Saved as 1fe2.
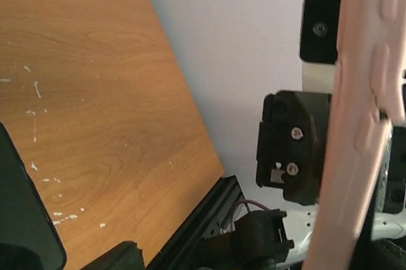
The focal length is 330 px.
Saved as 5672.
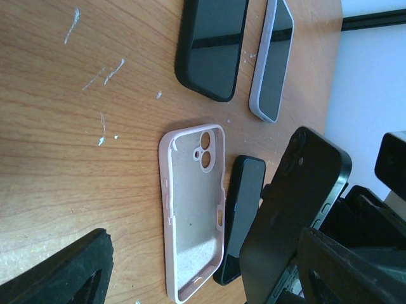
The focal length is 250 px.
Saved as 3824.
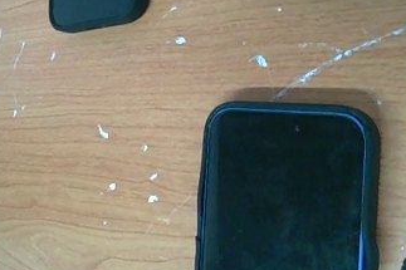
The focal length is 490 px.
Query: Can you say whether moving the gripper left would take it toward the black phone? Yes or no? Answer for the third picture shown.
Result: no
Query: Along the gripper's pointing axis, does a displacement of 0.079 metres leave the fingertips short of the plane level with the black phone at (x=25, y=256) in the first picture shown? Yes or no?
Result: yes
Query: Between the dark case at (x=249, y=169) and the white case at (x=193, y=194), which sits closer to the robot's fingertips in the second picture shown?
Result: white case
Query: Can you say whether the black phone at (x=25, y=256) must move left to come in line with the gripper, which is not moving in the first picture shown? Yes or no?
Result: no
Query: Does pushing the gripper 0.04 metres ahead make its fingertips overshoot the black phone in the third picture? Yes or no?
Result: no
